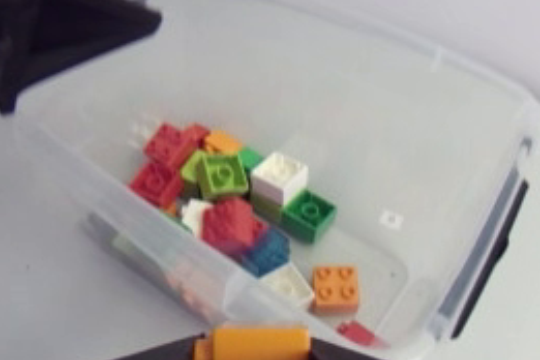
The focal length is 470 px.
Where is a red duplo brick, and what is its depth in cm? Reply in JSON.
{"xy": [230, 226], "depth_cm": 33.0}
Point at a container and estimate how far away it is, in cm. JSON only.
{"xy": [267, 67], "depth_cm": 32.5}
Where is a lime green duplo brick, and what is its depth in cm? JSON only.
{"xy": [222, 176], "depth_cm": 35.7}
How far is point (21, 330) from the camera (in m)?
0.33
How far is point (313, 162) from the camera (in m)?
0.36
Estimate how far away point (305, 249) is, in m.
0.37
